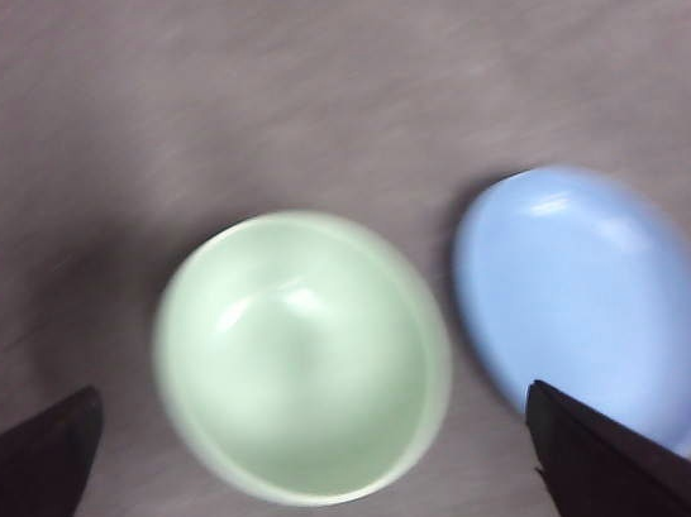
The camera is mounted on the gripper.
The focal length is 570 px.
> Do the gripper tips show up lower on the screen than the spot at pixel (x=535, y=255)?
yes
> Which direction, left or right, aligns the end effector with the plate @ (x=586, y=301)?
right
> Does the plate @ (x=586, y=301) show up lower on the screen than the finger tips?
no
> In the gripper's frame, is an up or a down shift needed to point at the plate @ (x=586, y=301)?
down
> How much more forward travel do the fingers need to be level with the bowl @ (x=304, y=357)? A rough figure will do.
177 millimetres
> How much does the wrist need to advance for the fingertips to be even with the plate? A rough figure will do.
260 millimetres
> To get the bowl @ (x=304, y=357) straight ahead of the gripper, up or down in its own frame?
down
